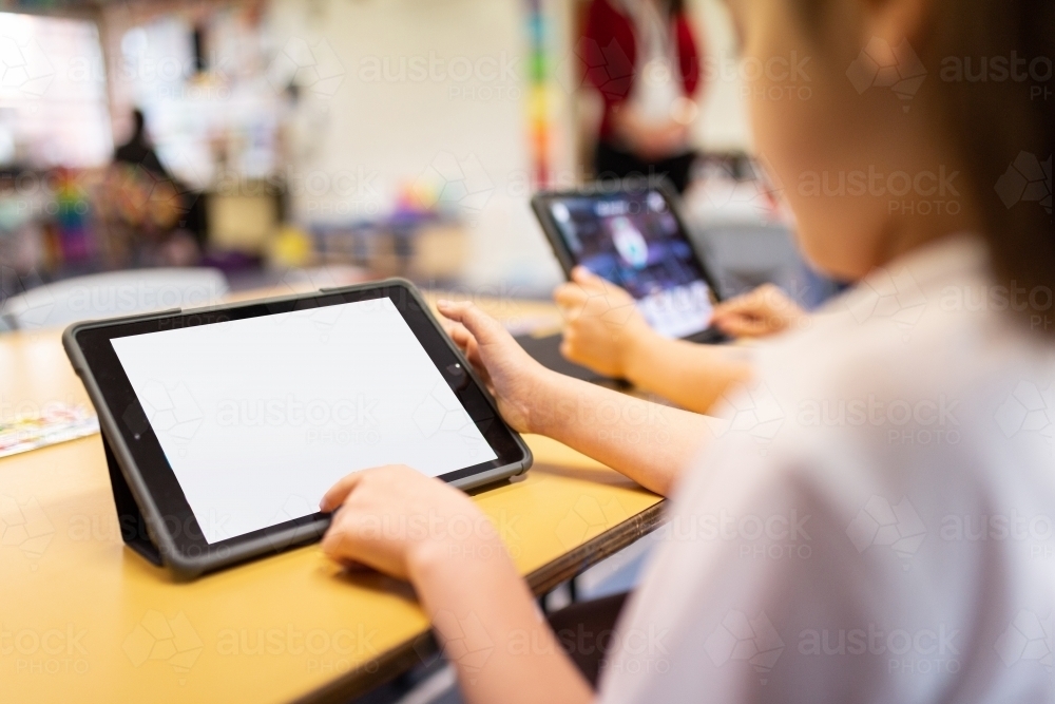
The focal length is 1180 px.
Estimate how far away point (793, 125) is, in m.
0.557
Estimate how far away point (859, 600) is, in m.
0.524
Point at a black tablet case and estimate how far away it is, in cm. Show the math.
Pixel: (138, 494)
Opposite edges: (107, 465), (518, 434)
Size in pixels = √((518 - 107)² + (465 - 434)²) = 412 px
Physical size ≈ 25.0 cm
Distance from the camera = focal length · physical size / size in pixels = 1180 · 25.0 / 412 = 71.6 cm
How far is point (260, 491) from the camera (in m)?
0.727
